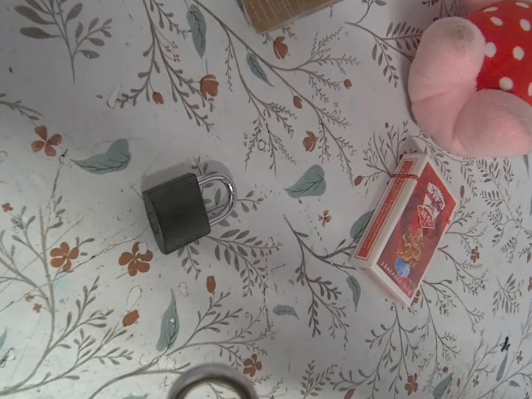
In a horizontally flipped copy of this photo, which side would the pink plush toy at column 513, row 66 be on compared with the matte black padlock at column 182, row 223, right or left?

left

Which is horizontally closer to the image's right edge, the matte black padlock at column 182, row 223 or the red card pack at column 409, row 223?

the red card pack

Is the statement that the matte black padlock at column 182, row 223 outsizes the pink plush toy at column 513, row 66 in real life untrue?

yes

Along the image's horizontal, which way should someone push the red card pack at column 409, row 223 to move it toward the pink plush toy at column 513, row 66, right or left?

right

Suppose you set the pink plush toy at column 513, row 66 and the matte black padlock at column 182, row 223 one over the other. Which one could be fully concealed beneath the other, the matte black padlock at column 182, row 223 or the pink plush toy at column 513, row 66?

the matte black padlock

